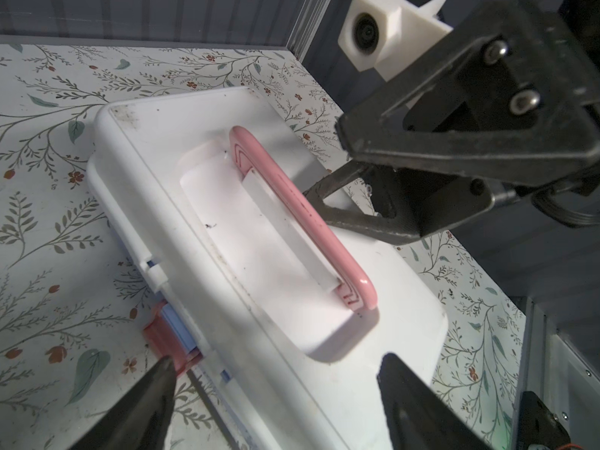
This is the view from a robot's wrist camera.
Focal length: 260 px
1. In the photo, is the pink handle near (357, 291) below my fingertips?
No.
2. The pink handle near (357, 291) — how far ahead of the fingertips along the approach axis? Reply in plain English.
The approach depth from the fingertips to the pink handle near (357, 291) is about 4.2 cm.
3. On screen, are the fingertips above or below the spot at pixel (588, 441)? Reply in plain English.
In the photo, the fingertips are above the spot at pixel (588, 441).
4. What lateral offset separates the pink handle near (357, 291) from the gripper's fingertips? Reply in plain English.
Compared with the fingertips, the pink handle near (357, 291) sits off to the side by 4.2 cm to the right.
